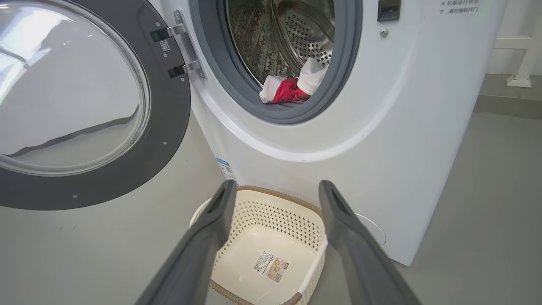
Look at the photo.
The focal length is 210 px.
Let me know the depth of the basket @ (273, 195).
A) 24.3 cm B) 104.9 cm C) 217.6 cm D) 50.5 cm
D)
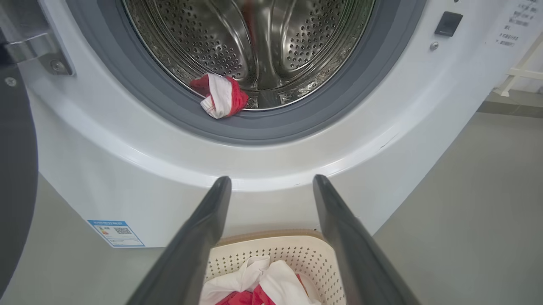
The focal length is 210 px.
Let me know the depth of point (295, 142).
A) 15.5 cm B) 59.3 cm C) 116.2 cm D) 30.3 cm
D)
